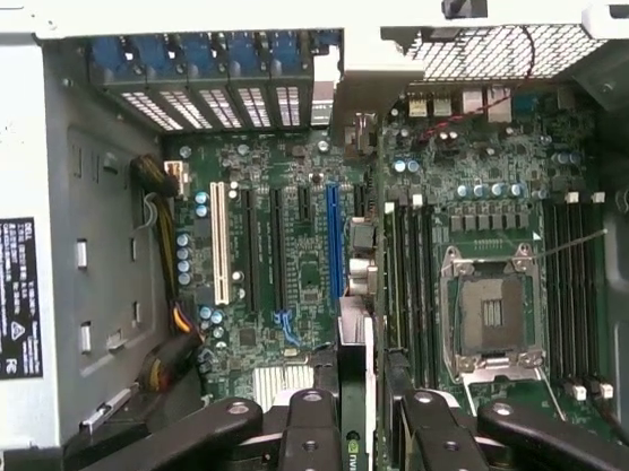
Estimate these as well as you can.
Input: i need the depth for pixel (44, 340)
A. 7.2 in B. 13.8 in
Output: A. 7.2 in
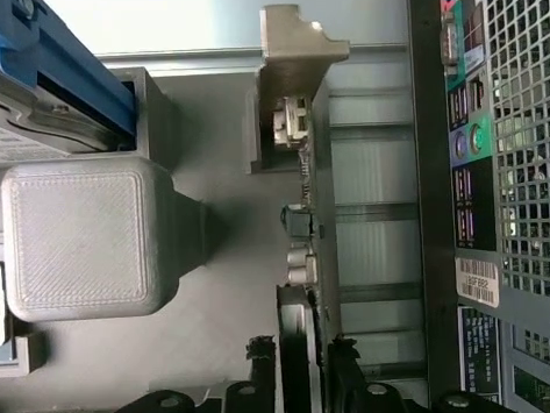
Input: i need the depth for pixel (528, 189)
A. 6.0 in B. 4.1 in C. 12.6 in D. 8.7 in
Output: A. 6.0 in
